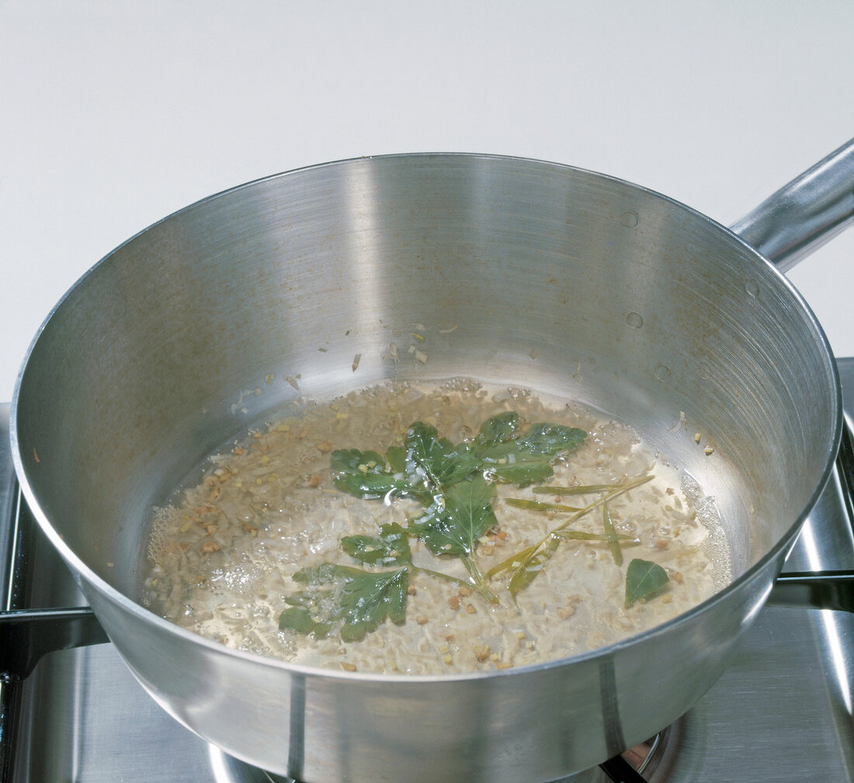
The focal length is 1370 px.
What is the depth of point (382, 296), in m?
0.386
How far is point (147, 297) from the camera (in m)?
0.344
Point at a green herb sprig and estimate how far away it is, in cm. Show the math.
Pixel: (437, 524)
Opposite edges: (283, 629), (560, 424)
Size in the image = √((560 - 283)² + (629 - 424)²) = 345 px
Physical size ≈ 8.8 cm
Depth = focal length × physical size / size in the image = 1370 × 8.8 / 345 = 34.9 cm
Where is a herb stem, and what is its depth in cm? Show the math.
Pixel: (564, 525)
Opposite edges: (488, 576), (650, 474)
Size in the image = √((650 - 488)² + (576 - 474)²) = 191 px
Physical size ≈ 4.8 cm
Depth = focal length × physical size / size in the image = 1370 × 4.8 / 191 = 34.4 cm
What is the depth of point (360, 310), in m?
0.388
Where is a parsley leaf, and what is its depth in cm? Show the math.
Pixel: (345, 601)
Opposite edges: (282, 612), (404, 592)
Size in the image = √((404 - 282)² + (612 - 592)²) = 124 px
Physical size ≈ 2.9 cm
Depth = focal length × physical size / size in the image = 1370 × 2.9 / 124 = 32.0 cm
